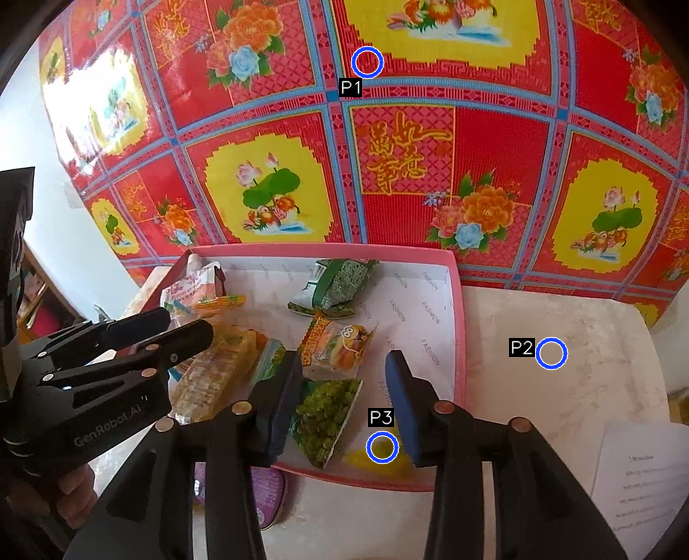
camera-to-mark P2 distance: 6.1 inches
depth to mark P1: 4.4 inches
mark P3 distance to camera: 5.4 inches
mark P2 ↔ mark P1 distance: 9.4 inches
